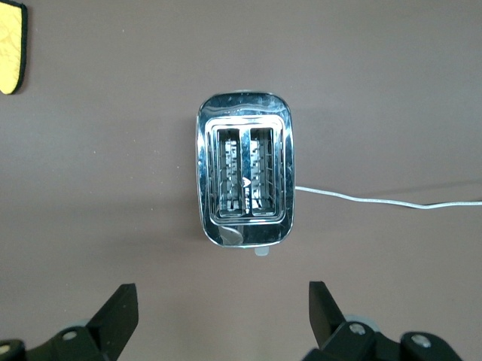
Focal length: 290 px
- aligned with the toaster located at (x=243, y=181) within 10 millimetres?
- no
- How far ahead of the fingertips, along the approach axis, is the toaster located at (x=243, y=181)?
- The approach depth from the fingertips to the toaster located at (x=243, y=181) is about 31.3 centimetres.
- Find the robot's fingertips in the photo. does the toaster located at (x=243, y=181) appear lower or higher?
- In the photo, the toaster located at (x=243, y=181) appears higher than the robot's fingertips.
